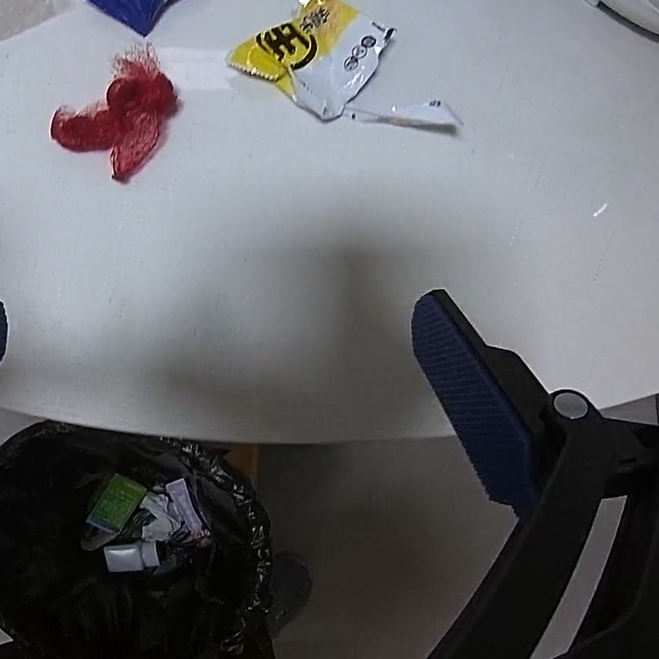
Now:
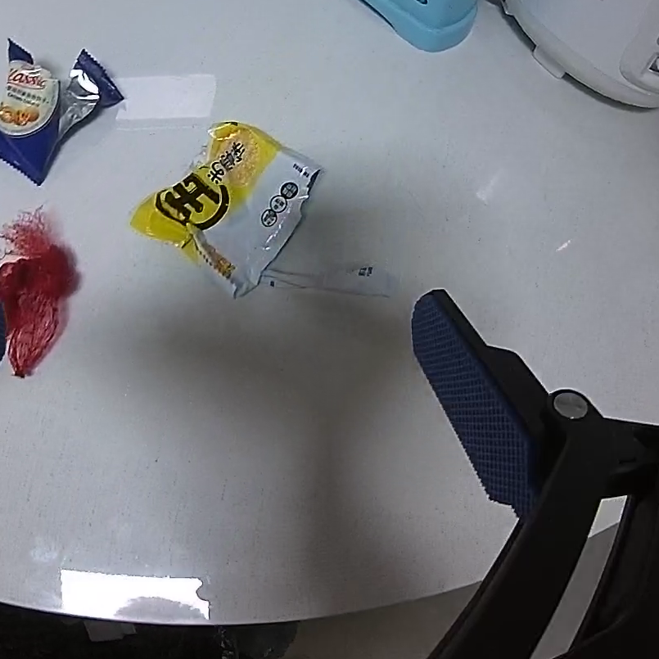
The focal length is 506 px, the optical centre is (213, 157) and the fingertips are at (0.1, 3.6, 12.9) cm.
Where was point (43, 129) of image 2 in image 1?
out of view
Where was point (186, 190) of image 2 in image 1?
[282, 33]
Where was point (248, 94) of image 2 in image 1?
out of view
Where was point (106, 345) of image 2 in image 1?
[201, 158]
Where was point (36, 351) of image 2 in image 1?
[136, 162]
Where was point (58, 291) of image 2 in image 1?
[163, 108]
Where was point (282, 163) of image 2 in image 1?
[362, 22]
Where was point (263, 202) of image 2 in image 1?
[345, 52]
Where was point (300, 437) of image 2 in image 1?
[378, 251]
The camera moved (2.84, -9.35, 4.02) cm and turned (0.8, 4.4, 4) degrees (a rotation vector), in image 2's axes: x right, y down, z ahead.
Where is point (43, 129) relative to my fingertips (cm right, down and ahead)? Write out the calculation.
Same point in image 1: out of view, so can't triangulate
Estimated depth ≈ 30.0 cm
Right of the camera ≈ -10.5 cm
Down from the camera ≈ -1.7 cm
From the fingertips = (right, down, depth) - fingertips = (-10.5, -1.7, 30.0) - (0.1, 3.6, 12.9) = (-10.6, -5.3, 17.1) cm
Between the fingers? no
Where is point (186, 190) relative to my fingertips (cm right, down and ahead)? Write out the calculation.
Same point in image 1: (282, 33)
Lens distortion: small
Without the rotation = (282, 33) rotated by (-0.8, -4.4, -4) degrees = (234, 38)
Disparity in y = 38 - 190 = -152 px
Pixels from centre = 38 - 157 = -119 px
Depth = (focal length · move down - pixels from centre · move ahead) / disparity = (506 · (-9.35) - (-119) · 4.02) / (-152) = (-4731.1 - (-478.38)) / (-152) = -4252.72 / (-152) = 28.0 cm
Right of the camera = (x - centre x) · depth / focal length = (186 - 213) · 28.0 / 506 = -1.5 cm
Down from the camera = (y - centre y) · depth / focal length = (190 - 157) · 28.0 / 506 = 1.8 cm
From the fingertips = (right, down, depth) - fingertips = (-1.5, 1.8, 28.0) - (0.1, 3.6, 12.9) = (-1.6, -1.8, 15.1) cm
Between the fingers? no
